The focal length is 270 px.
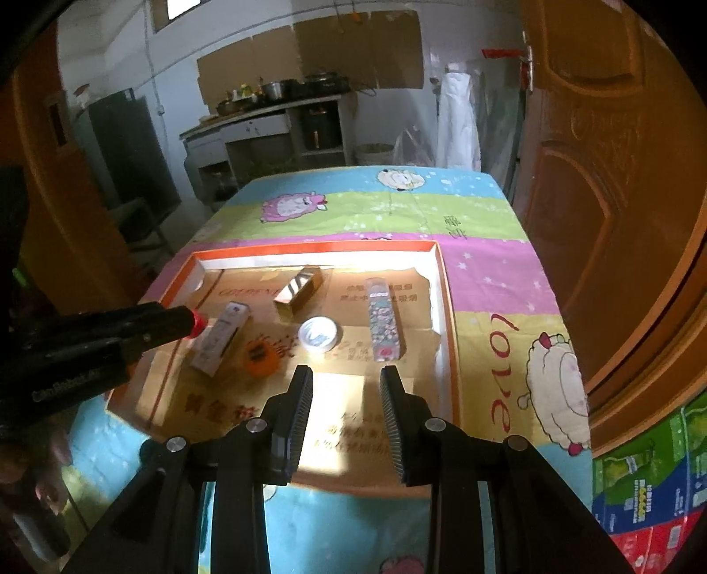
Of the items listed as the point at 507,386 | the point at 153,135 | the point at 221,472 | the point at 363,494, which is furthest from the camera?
the point at 153,135

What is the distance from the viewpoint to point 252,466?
0.061 metres

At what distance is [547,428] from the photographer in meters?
0.152

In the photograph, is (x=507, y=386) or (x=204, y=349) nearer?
(x=507, y=386)

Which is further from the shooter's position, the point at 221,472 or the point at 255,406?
the point at 255,406

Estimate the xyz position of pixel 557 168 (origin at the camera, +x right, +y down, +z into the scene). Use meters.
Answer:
(0.597, -0.382, 0.535)

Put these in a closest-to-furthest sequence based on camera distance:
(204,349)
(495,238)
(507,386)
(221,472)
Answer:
(221,472)
(507,386)
(204,349)
(495,238)

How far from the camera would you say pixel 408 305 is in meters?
0.246

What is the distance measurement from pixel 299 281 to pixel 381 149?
6.066 ft

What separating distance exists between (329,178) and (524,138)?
2.778 feet

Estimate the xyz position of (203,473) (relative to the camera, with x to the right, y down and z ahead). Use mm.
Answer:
(-43, 51, 61)

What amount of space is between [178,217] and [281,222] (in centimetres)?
243.5

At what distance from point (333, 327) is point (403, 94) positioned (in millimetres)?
2019

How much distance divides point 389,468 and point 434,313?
0.137 metres

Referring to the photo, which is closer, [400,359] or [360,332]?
[400,359]

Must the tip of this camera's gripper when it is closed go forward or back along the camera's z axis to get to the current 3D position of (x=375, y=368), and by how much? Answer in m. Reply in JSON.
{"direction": "forward", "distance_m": 0.079}

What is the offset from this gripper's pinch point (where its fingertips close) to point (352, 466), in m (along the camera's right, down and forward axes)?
(0.001, 0.075, 0.032)

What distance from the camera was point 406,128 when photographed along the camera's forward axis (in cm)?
167.5

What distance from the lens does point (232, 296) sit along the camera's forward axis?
0.950 ft

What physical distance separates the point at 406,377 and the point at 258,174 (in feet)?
6.530

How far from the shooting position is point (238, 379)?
0.706ft

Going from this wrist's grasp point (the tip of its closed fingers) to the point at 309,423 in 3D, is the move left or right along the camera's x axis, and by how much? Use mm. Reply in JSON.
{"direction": "left", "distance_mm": 29}

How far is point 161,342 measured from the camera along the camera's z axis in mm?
125

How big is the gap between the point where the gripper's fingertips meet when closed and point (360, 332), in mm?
105

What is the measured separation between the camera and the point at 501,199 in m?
0.389

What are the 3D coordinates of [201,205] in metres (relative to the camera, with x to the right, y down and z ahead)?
(-1.411, -0.935, 2.222)

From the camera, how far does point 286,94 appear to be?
1312 millimetres
